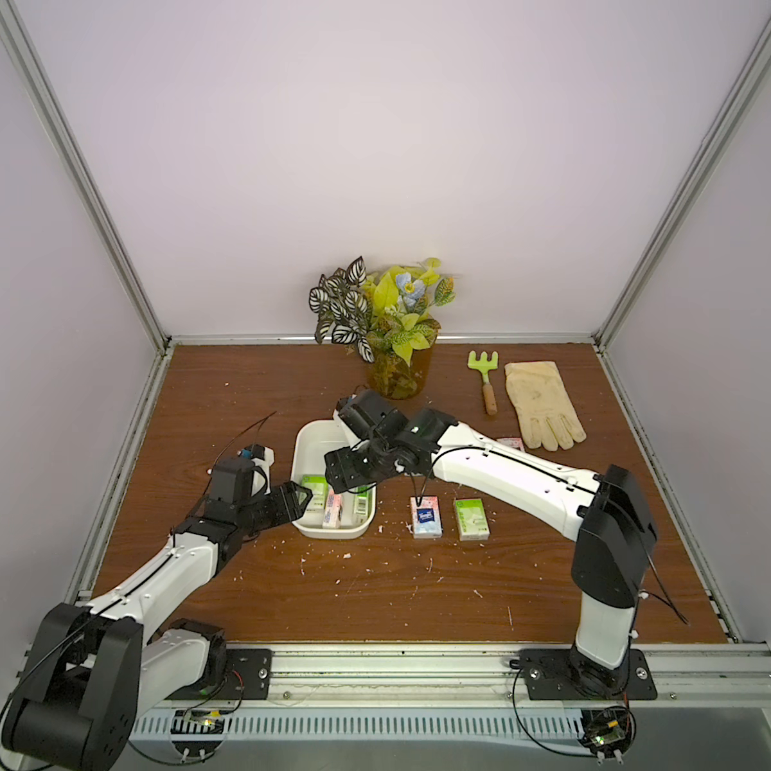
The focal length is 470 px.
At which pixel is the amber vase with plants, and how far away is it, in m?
(388, 312), 0.984 m
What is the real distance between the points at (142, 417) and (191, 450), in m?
0.207
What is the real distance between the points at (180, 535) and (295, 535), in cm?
31.8
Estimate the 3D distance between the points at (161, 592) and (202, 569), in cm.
8.7
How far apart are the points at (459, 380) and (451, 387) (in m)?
0.029
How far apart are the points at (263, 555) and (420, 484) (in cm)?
34.3
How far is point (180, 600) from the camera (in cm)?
55.1
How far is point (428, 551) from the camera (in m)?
0.879
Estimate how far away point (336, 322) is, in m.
0.953
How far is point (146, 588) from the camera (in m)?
0.502
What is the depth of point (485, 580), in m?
0.858
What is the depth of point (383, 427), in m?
0.636
